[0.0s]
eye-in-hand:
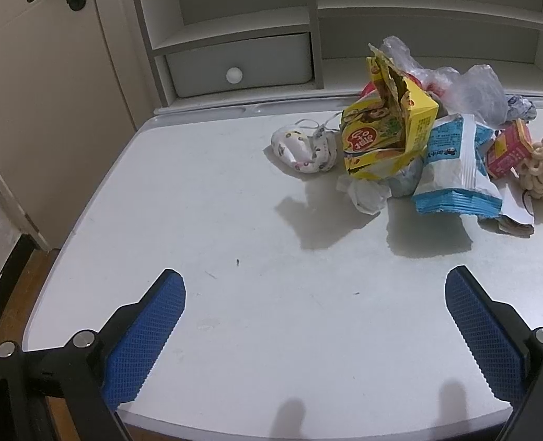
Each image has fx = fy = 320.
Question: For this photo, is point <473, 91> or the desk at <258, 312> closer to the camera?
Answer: The desk at <258, 312>.

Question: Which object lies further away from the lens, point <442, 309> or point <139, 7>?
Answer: Point <139, 7>.

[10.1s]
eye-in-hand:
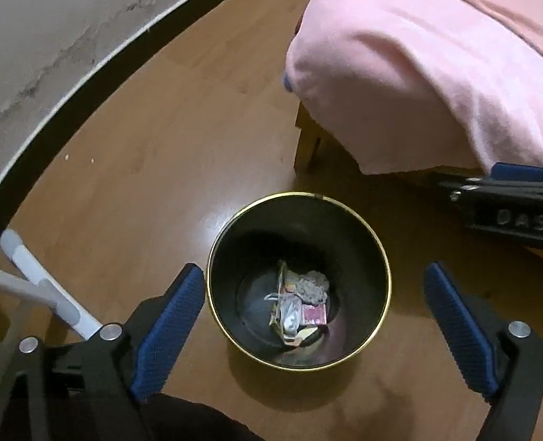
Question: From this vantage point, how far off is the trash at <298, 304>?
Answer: 57.2 centimeters.

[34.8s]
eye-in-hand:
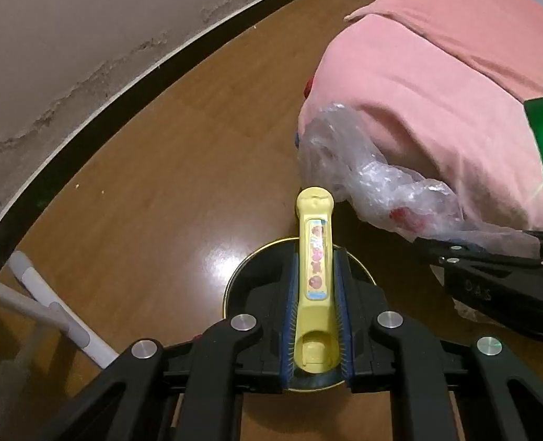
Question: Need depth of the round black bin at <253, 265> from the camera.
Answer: 51.8 centimeters.

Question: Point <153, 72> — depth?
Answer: 87.0 centimeters.

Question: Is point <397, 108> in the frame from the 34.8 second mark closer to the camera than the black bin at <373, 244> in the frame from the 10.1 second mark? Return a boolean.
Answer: True

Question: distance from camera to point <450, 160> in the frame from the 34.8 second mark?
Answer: 36.2 centimeters.

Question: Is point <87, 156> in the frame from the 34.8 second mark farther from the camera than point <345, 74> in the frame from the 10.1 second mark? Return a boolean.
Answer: True

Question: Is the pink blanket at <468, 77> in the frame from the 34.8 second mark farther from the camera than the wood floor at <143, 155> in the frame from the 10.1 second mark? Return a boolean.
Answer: False

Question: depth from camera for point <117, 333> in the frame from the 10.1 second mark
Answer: 7.9 centimeters.

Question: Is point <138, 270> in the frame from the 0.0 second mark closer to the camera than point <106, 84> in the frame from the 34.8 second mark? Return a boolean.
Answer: True

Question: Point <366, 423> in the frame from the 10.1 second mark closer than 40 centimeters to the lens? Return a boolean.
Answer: False

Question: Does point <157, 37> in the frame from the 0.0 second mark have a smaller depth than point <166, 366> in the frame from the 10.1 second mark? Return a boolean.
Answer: False

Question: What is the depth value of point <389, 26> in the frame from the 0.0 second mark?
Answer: 48.2 centimeters.

